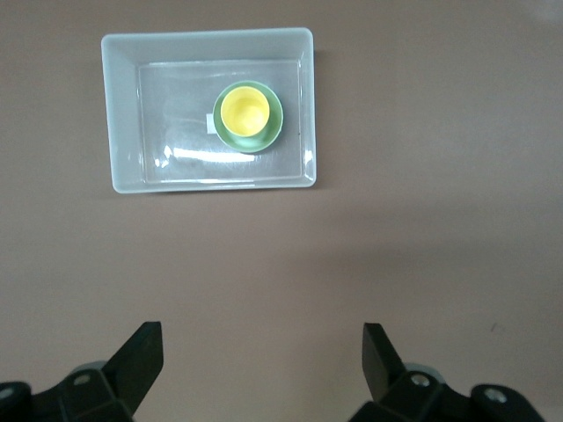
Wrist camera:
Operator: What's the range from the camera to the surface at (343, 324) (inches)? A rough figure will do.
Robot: 26 in
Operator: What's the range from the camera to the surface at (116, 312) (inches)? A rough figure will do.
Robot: 26 in
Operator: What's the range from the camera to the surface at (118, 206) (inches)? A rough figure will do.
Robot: 25 in
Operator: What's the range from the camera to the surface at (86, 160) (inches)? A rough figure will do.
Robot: 25 in
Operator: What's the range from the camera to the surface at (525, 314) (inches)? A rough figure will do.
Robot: 26 in
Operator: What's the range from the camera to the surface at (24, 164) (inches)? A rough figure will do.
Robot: 25 in
